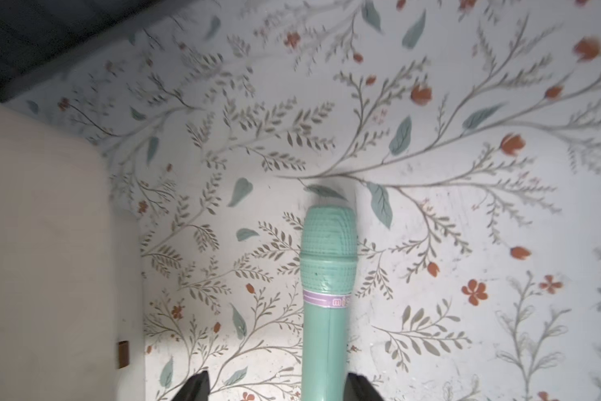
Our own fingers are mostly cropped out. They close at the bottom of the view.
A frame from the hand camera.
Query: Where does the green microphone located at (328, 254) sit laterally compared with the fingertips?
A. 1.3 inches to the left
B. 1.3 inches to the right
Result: B. 1.3 inches to the right
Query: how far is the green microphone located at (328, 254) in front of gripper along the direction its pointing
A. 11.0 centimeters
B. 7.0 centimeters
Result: A. 11.0 centimeters
